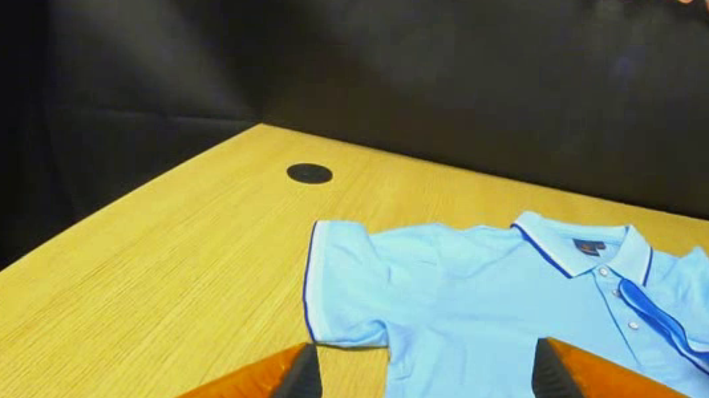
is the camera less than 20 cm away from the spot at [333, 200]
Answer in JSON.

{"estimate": false}

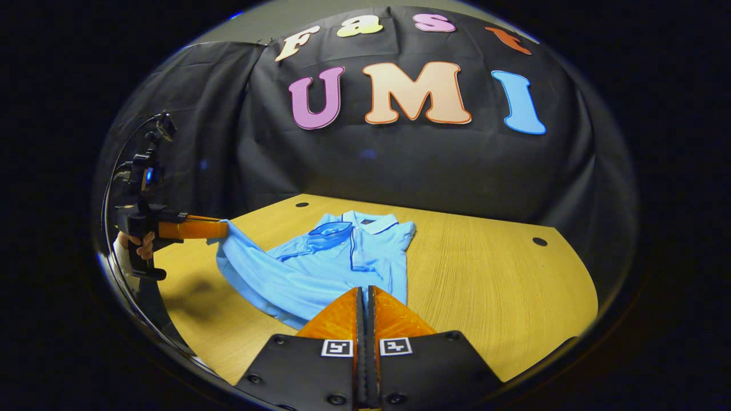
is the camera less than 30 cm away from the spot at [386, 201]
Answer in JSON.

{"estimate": false}

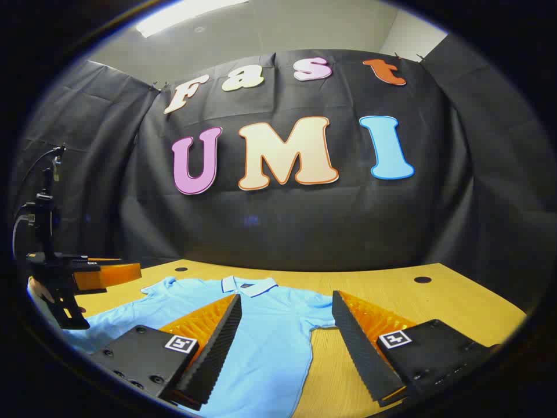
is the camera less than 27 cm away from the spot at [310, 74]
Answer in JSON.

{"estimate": false}

